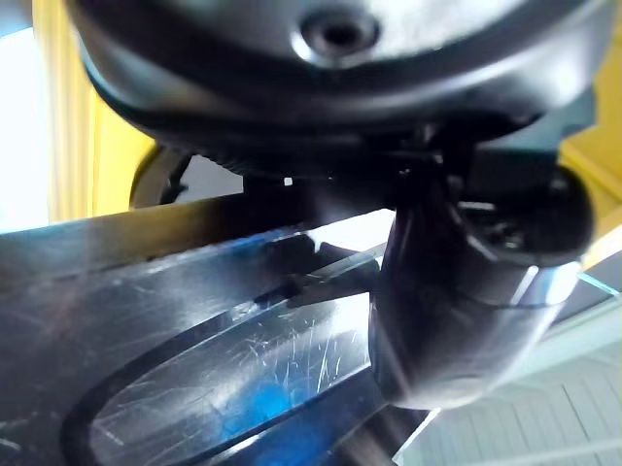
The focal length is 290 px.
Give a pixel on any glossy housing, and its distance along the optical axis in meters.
(195, 331), 0.08 meters
